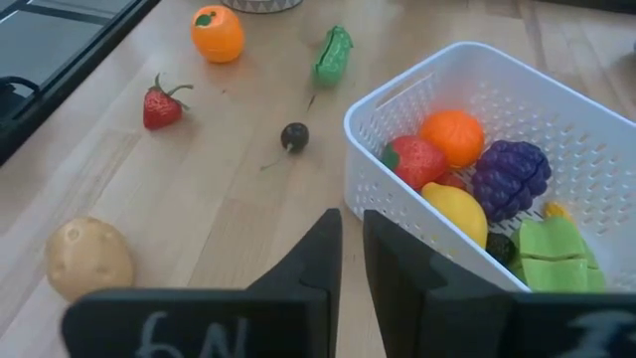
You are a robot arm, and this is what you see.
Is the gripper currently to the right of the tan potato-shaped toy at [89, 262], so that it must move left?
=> yes
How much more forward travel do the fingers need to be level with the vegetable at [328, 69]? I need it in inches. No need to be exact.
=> 9 in
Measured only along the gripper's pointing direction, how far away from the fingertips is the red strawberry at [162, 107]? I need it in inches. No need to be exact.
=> 7 in
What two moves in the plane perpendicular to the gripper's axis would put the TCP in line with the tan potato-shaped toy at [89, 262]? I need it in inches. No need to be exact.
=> left by 6 in / down by 2 in
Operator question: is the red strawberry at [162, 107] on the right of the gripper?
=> no
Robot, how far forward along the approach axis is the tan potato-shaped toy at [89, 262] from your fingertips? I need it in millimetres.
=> 61 mm
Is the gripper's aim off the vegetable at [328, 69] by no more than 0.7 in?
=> no
